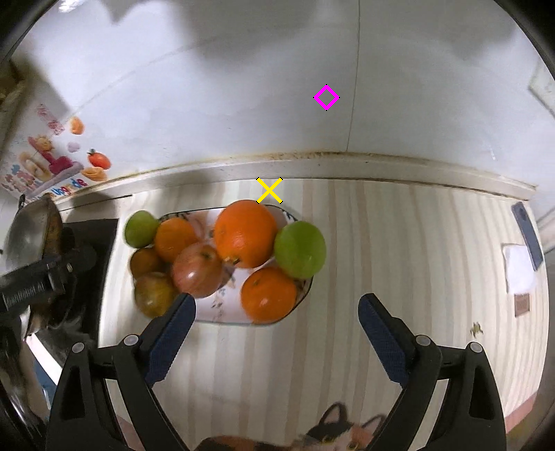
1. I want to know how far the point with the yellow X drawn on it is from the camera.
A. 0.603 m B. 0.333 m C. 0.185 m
B
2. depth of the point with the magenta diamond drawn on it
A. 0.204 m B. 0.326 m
A
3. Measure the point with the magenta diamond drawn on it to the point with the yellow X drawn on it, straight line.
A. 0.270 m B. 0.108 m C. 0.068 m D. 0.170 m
D
